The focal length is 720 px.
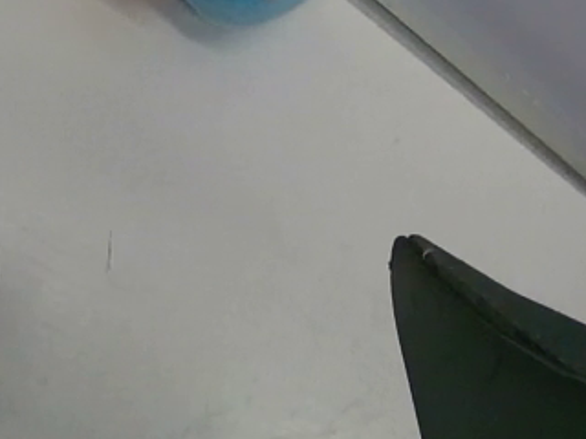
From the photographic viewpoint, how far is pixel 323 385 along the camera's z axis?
0.377 m

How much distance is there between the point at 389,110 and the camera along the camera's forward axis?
1.367ft

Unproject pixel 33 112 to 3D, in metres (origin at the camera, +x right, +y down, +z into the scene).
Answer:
(-0.114, -0.047, 0.306)

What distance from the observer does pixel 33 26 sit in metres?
0.309

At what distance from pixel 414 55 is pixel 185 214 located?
180 millimetres

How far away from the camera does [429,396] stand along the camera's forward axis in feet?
0.428

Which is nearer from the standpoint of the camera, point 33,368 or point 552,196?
point 33,368

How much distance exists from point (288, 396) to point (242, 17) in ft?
0.608

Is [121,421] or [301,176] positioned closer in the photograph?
[121,421]

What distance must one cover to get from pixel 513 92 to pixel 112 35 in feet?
0.902

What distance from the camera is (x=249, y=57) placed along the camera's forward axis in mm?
369

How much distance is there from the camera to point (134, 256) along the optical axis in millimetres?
327

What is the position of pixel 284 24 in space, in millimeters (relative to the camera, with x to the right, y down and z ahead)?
(-4, -105, 383)

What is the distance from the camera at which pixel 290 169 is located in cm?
37.7

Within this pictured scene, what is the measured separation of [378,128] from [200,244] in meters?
0.129

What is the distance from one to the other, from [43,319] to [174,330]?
6.2cm

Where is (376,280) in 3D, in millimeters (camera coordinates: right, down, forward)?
(44, 33, 401)

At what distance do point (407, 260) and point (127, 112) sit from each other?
219 millimetres

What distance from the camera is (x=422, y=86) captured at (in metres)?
0.433

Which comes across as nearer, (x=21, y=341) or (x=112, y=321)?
(x=21, y=341)

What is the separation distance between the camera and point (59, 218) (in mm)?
309

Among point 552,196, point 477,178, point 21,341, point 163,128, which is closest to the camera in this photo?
point 21,341

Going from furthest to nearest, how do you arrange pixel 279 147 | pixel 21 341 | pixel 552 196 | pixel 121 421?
pixel 552 196 → pixel 279 147 → pixel 121 421 → pixel 21 341
